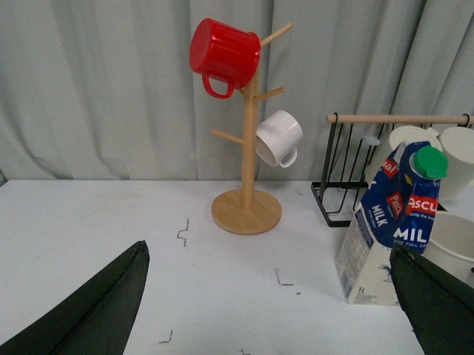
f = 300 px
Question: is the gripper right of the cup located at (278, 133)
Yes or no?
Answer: no

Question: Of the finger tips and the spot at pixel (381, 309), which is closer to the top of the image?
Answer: the finger tips

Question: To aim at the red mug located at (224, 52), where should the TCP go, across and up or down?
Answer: left: 2.3 cm, up: 2.7 cm

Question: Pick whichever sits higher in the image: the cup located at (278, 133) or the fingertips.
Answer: the cup located at (278, 133)

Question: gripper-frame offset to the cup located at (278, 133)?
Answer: right: 5.8 cm, down: 9.8 cm, forward: 36.5 cm

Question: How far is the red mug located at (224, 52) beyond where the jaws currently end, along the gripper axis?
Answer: roughly 30.9 cm

